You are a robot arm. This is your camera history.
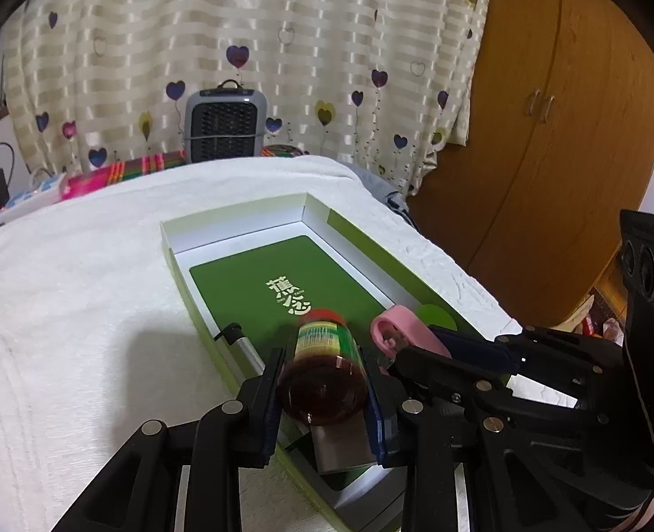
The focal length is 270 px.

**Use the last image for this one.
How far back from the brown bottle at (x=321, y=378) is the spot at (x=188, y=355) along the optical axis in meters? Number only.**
0.057

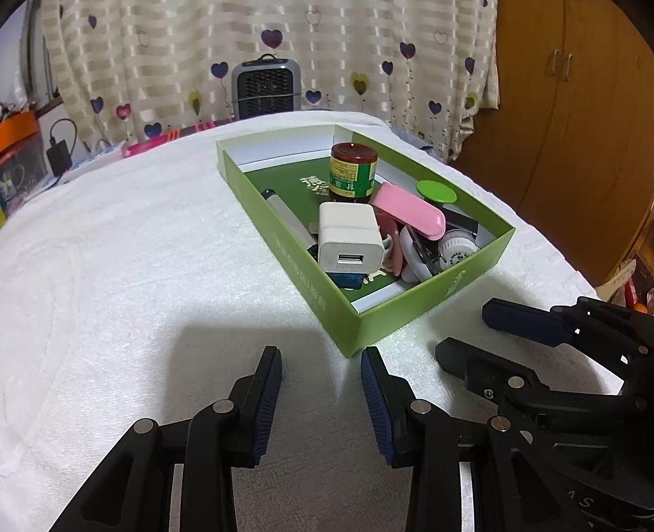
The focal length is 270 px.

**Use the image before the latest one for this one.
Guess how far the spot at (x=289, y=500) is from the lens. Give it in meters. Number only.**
0.096

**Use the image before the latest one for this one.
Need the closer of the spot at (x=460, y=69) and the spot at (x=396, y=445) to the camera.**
spot at (x=396, y=445)

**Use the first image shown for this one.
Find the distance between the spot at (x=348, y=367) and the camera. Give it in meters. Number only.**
0.089

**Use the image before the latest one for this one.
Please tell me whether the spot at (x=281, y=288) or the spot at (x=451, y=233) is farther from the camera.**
spot at (x=451, y=233)

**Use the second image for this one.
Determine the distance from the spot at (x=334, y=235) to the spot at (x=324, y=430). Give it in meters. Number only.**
0.089

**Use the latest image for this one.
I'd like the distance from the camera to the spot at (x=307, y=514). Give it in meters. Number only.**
0.072

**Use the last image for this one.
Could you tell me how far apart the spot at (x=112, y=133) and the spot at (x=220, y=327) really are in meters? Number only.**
0.735

